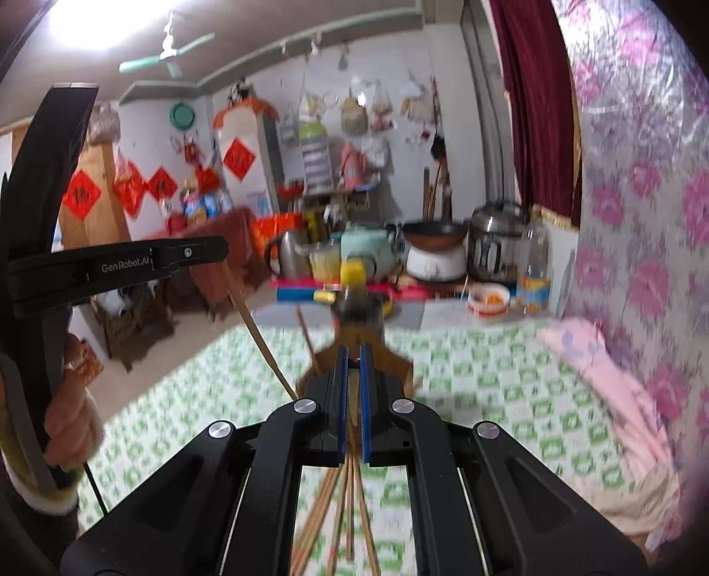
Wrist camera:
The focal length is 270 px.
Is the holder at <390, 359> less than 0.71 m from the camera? yes
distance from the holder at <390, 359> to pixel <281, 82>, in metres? 2.912 m
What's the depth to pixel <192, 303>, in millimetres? 2349 mm
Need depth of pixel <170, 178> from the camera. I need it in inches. 87.9 in
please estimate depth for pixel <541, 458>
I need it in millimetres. 265 mm
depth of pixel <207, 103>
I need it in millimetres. 2372 mm
